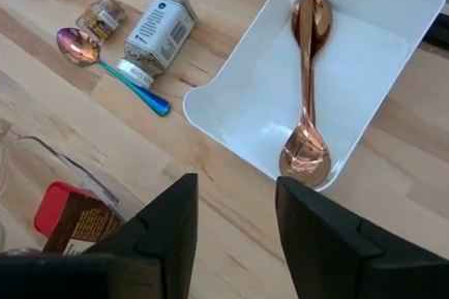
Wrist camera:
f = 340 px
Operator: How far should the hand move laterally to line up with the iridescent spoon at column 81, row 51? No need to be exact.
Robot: Left: 0.17 m
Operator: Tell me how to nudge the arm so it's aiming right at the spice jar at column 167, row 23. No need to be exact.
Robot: Left: 0.06 m, up: 0.04 m
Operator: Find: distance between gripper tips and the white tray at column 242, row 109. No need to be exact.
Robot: Around 0.25 m
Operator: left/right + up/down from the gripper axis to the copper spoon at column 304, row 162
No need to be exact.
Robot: Right: 0.07 m, down: 0.06 m
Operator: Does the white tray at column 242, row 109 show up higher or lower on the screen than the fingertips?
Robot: Higher
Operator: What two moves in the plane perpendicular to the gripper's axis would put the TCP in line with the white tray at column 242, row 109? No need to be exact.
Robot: Right: 0.03 m, down: 0.05 m
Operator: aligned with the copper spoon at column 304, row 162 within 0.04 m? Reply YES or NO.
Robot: NO
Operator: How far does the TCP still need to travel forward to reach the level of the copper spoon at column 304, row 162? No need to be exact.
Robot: Around 0.14 m
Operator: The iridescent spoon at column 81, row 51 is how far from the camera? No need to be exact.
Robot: Around 0.43 m
